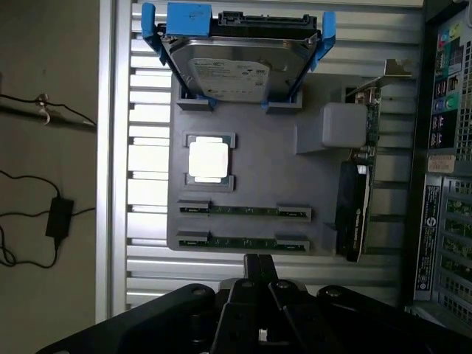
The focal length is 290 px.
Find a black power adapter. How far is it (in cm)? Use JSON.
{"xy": [60, 217], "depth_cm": 120.3}
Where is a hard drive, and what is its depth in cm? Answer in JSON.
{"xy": [243, 70], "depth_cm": 22.1}
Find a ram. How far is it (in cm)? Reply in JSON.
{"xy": [243, 241], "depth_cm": 33.2}
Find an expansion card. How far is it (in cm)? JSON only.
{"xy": [355, 207], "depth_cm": 25.9}
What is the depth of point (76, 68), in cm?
115.1
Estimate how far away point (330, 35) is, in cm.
16.4
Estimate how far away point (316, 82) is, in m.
0.32
